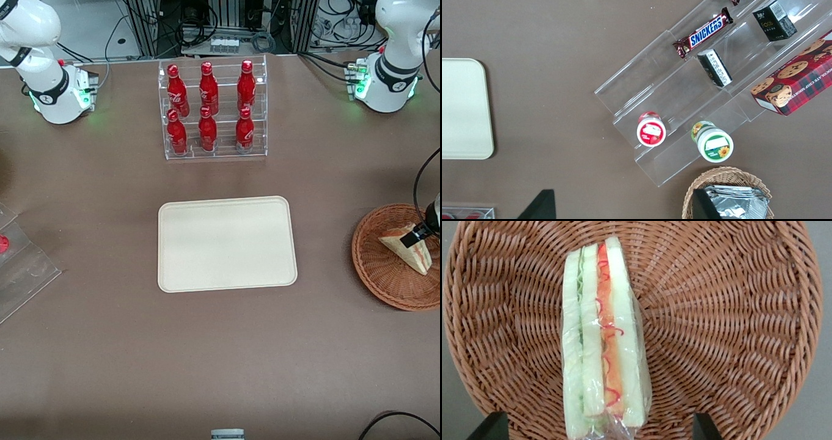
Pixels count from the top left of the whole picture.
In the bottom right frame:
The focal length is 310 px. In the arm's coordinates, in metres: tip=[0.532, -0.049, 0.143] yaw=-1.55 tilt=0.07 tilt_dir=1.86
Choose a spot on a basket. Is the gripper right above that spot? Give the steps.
Basket: pixel (729, 281)
Spot straight below the gripper: (608, 399)
Gap right in the picture ≈ 0.094 m
Gap up in the picture ≈ 0.062 m
Picture right, in the arm's axes = (cos(yaw), sin(yaw)) = (cos(-1.55), sin(-1.55)) = (0.021, -1.000)
Picture up, in the arm's axes = (-sin(yaw), cos(yaw)) = (1.000, 0.021)
Move = gap right × picture right + gap up × picture up = 0.094 × (0.021, -1.000) + 0.062 × (1.000, 0.021) = (0.064, -0.093) m
Target = tip + move = (0.532, -0.049) + (0.064, -0.093) = (0.596, -0.142) m
Distance to move = √(0.064² + (-0.093)²) = 0.113 m
Lined up (within 0.02 m)? 0.113 ≥ 0.02, so no
